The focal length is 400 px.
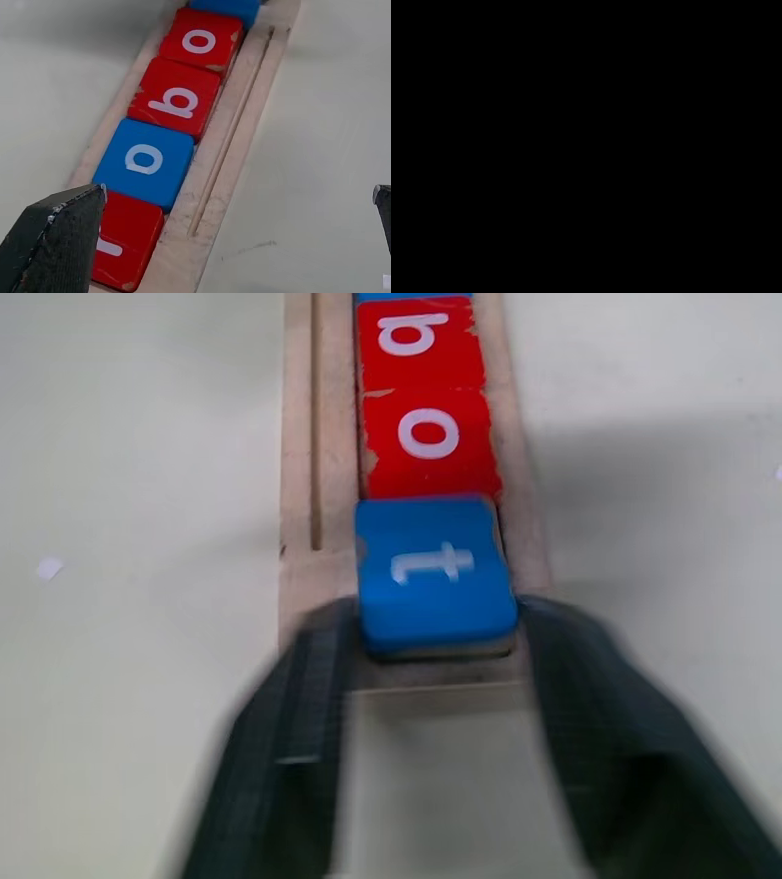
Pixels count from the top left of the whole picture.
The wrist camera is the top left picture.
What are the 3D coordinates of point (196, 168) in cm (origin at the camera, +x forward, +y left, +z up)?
(15.2, 0.0, -0.9)

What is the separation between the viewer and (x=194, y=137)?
0.509 feet

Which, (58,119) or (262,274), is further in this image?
(58,119)

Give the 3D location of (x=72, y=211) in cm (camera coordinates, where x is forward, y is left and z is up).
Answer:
(8.1, 2.5, -1.3)

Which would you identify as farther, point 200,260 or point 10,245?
point 200,260

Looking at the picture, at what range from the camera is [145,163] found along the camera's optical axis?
5.86 inches

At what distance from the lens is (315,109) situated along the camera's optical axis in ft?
0.543

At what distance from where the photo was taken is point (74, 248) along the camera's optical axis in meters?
0.081

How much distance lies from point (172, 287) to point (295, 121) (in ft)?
0.271

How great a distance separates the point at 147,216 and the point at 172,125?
38mm

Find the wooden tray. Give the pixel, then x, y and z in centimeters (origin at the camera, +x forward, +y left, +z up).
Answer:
[224, 157], at (15.4, -1.1, -0.4)

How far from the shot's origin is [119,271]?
0.132 m

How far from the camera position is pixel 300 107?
0.166 m

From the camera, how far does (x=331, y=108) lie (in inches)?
6.52

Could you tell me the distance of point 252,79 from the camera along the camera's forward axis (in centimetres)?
17.2

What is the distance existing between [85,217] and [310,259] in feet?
0.276

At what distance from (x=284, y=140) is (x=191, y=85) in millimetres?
44

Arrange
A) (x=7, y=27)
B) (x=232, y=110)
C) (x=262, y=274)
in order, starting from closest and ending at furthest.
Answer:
(x=262, y=274), (x=232, y=110), (x=7, y=27)
